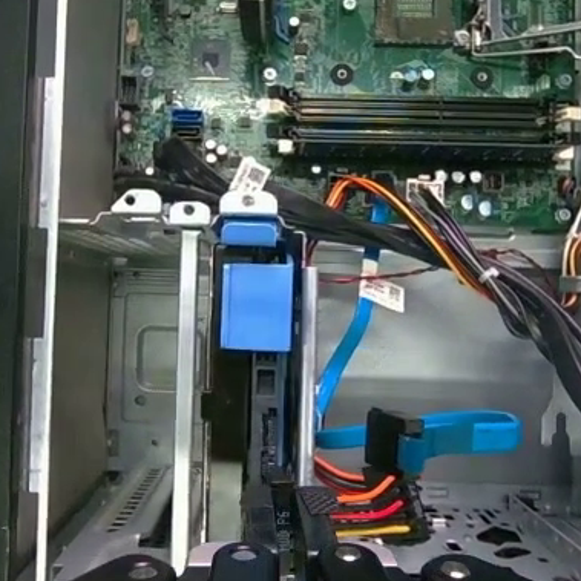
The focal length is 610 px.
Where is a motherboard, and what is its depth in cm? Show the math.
Location: (299, 39)
Opposite edges: (122, 63), (576, 68)
Size in pixels = √((576 - 122)² + (68 - 63)²) = 454 px
True size ≈ 24.6 cm
Distance from the camera = focal length × true size / size in pixels = 610 × 24.6 / 454 = 33.1 cm
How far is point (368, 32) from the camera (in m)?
0.33
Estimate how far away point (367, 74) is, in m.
0.33
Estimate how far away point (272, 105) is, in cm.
31.3
